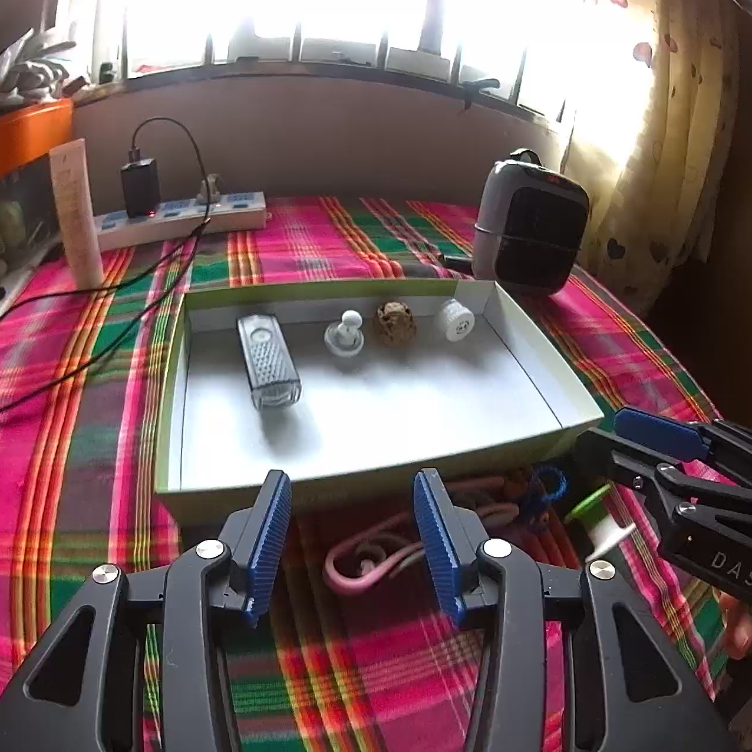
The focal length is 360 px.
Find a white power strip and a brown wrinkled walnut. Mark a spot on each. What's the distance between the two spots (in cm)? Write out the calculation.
White power strip: at (238, 210), depth ~ 36.1 cm
Brown wrinkled walnut: at (396, 327), depth ~ 23.6 cm
Gap in the image plane ~ 22.3 cm
Depth gap = 36.1 - 23.6 = 12.5 cm
Total distance = sqrt(gap in the image plane**2 + depth gap**2) = sqrt(22.3**2 + 12.5**2) = 25.6 cm
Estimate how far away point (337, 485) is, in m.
0.147
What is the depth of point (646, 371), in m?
0.285
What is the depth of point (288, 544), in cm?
15.2
